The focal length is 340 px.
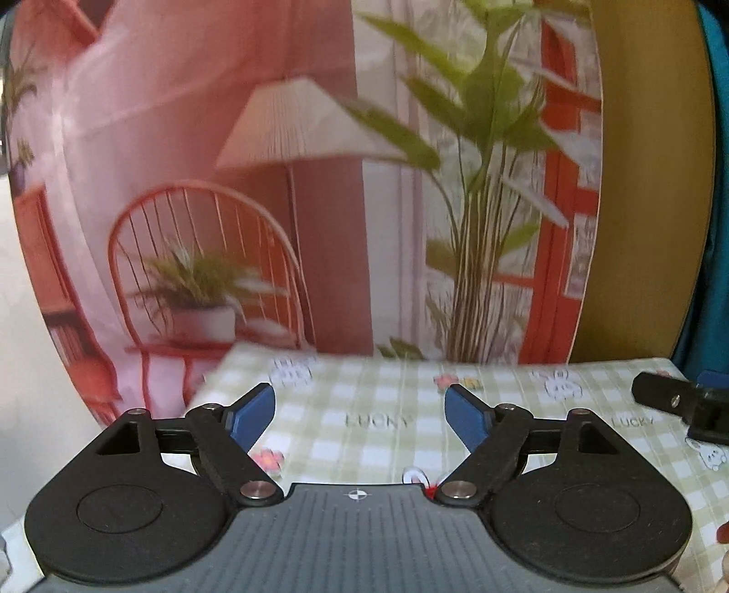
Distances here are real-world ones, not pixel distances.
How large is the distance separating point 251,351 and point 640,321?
2.490 ft

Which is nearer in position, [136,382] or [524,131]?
[524,131]

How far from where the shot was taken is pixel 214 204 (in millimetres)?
456

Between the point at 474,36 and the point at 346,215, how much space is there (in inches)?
12.68

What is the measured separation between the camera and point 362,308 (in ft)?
1.838

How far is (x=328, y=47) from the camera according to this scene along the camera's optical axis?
33.9 cm

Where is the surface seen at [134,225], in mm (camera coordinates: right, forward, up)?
(-383, 465, 139)

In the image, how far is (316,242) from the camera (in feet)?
1.638

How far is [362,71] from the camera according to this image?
35.9cm

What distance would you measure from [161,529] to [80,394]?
99.7cm

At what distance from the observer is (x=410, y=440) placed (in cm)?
42.0

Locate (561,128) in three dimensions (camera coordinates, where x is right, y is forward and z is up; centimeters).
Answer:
(27.6, 36.3, 24.9)

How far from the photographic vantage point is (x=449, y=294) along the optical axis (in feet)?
1.750

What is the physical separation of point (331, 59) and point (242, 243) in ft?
0.985

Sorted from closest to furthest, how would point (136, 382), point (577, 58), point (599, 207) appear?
point (577, 58) → point (599, 207) → point (136, 382)

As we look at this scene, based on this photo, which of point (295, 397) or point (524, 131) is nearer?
point (524, 131)

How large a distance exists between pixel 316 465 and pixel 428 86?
50.4cm

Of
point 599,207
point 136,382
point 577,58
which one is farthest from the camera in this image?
point 136,382

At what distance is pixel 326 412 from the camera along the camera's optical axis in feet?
1.555

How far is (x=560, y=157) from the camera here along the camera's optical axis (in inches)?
15.17

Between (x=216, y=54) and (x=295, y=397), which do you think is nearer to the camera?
(x=216, y=54)

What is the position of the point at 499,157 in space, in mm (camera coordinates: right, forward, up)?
(189, 410, 208)

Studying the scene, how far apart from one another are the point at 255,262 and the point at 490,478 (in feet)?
1.647
